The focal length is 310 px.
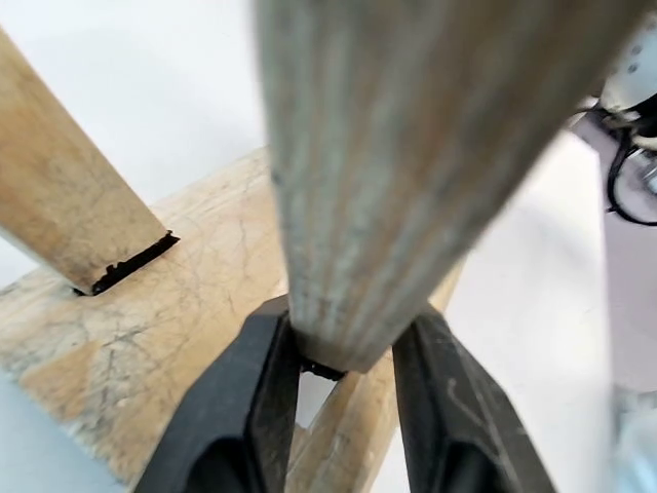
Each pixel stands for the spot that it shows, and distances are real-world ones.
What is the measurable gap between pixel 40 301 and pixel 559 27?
0.138m

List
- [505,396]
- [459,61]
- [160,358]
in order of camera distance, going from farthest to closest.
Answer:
[160,358], [505,396], [459,61]

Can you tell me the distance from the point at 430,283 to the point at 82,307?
0.105m

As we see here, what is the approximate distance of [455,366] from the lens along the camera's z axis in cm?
6.4

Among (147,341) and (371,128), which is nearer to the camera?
(371,128)

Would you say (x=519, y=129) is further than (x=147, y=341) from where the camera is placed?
No

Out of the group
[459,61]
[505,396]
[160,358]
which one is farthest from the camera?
[160,358]

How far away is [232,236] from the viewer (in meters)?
0.128

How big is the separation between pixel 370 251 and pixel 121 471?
3.40 inches

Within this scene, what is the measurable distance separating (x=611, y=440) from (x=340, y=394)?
0.230m

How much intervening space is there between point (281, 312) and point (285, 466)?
34 mm

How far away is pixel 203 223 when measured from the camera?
129 millimetres

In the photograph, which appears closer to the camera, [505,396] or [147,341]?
[505,396]

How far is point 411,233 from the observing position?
52 millimetres

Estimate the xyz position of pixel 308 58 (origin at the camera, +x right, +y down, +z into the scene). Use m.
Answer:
(-0.004, -0.025, 0.037)

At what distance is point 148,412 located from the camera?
0.084 metres

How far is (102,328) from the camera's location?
0.313ft

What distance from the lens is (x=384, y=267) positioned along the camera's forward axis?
58 mm

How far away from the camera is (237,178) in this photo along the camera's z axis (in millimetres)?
152

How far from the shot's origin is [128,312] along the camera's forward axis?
0.328 feet

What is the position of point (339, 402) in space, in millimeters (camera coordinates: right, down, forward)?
(0, 42, 99)

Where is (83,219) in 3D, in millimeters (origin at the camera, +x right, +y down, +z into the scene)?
(-74, -15, 90)
